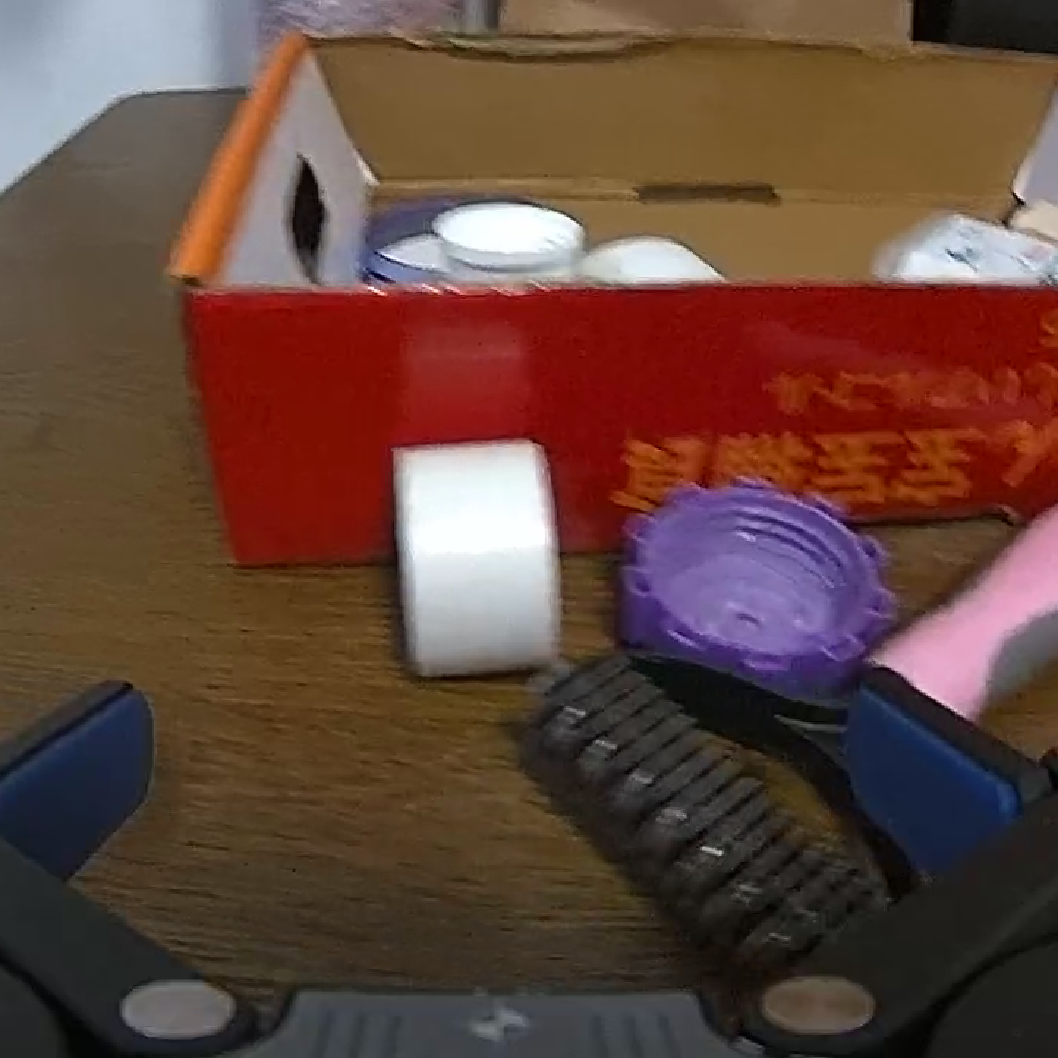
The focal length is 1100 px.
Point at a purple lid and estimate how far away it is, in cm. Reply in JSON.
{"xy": [755, 583], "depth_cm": 20.9}
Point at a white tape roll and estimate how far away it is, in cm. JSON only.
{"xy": [476, 554], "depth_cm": 18.8}
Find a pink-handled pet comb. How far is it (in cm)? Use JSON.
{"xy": [1023, 617], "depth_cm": 19.8}
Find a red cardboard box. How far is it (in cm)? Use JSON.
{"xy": [803, 412], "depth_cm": 22.5}
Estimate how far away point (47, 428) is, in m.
0.292
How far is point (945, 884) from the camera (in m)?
0.073
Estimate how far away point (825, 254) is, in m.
0.396
